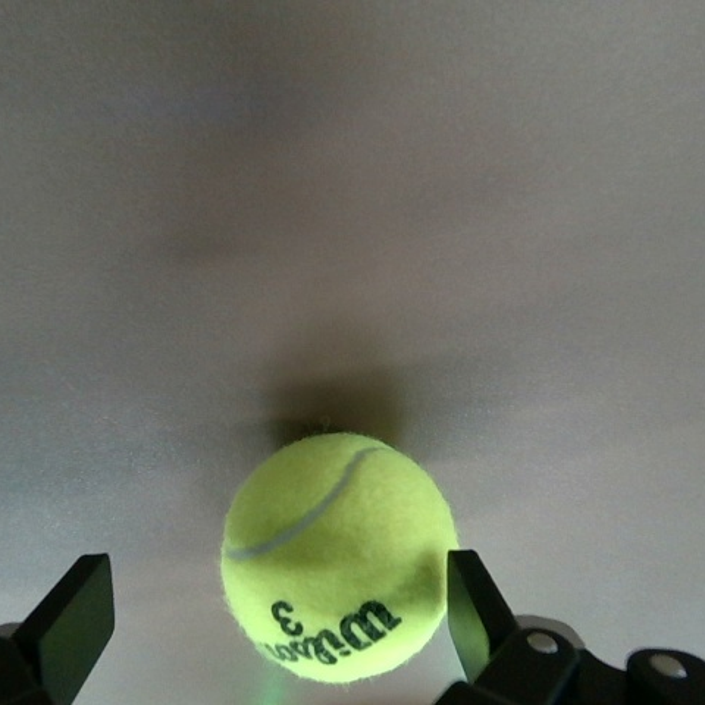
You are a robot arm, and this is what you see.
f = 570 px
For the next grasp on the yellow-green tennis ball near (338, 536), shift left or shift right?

Right

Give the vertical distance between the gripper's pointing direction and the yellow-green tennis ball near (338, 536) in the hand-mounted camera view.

Up 1.8 cm

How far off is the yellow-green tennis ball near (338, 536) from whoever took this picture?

About 13.8 cm

